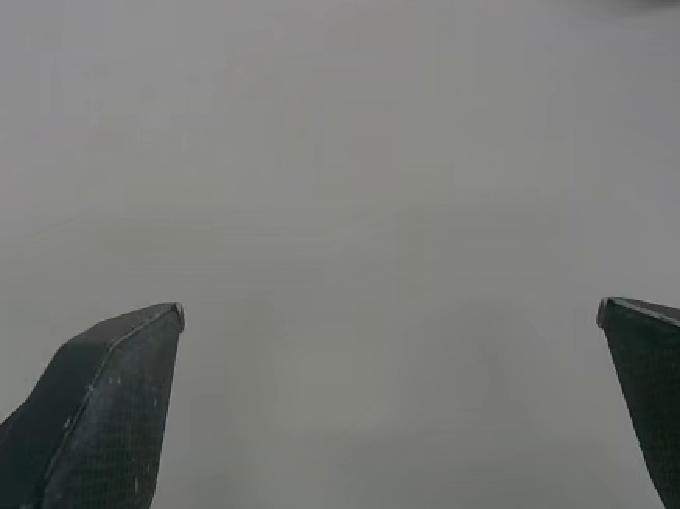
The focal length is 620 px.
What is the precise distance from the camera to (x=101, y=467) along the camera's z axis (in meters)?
0.066

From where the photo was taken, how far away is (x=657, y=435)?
86 millimetres

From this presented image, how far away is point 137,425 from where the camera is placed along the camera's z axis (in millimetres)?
78

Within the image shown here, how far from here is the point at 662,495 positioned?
0.085 meters

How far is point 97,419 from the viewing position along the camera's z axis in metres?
0.065

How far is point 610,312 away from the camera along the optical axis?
0.318ft

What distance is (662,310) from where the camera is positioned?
8.8 cm

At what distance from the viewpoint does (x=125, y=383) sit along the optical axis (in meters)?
0.074

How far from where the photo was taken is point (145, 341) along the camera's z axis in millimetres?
84

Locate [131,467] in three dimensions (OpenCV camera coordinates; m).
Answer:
(-0.026, 0.026, 0.074)
